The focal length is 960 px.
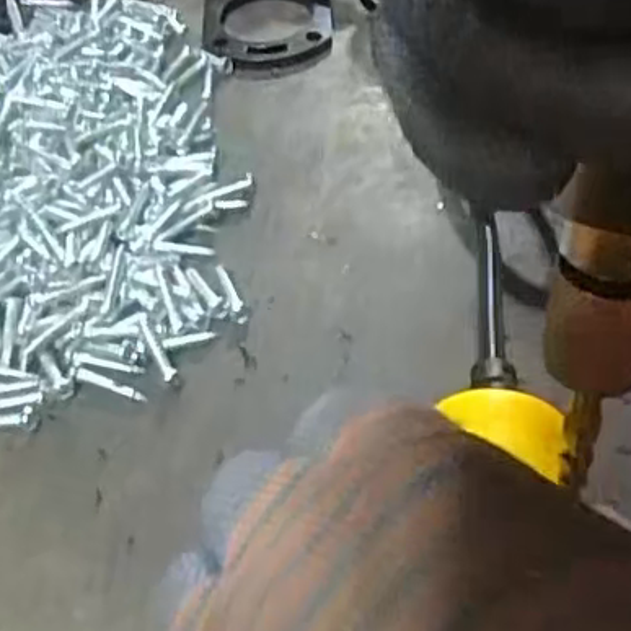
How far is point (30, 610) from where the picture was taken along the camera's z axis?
21.9 cm

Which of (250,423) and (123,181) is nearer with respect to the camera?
(250,423)

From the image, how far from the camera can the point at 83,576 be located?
221 mm

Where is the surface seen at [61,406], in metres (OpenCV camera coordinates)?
(-0.067, 0.024, 0.253)

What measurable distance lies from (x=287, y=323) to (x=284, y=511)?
0.123m

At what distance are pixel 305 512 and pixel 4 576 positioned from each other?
0.111 m

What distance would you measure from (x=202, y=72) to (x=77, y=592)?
191mm

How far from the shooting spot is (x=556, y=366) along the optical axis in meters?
0.171

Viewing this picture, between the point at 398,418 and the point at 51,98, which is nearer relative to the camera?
the point at 398,418

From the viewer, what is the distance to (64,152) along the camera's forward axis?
29.7cm

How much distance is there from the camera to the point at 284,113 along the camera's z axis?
332 millimetres

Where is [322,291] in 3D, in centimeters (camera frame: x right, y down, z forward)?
(0.2, -0.7, 27.7)

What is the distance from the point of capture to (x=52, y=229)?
0.920 ft

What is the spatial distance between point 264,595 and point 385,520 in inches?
0.84

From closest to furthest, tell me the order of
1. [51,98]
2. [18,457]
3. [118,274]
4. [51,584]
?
1. [51,584]
2. [18,457]
3. [118,274]
4. [51,98]

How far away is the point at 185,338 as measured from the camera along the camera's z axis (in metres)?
0.263

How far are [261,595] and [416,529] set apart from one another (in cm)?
2.6

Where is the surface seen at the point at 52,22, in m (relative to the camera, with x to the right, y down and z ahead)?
(-0.099, -0.110, 0.348)

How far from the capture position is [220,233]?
0.290 metres

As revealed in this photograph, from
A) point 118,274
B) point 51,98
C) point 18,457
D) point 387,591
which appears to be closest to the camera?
point 387,591

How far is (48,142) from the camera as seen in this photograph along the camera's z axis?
299 mm

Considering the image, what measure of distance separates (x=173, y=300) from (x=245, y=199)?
1.87 inches

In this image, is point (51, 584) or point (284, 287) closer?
point (51, 584)
